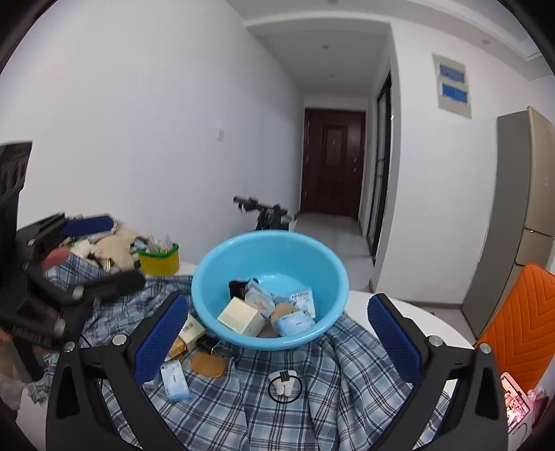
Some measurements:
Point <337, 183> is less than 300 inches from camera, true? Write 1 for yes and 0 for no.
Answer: 1
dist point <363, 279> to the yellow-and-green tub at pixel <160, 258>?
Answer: ~76.8 inches
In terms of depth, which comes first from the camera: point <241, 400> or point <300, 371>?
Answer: point <241, 400>
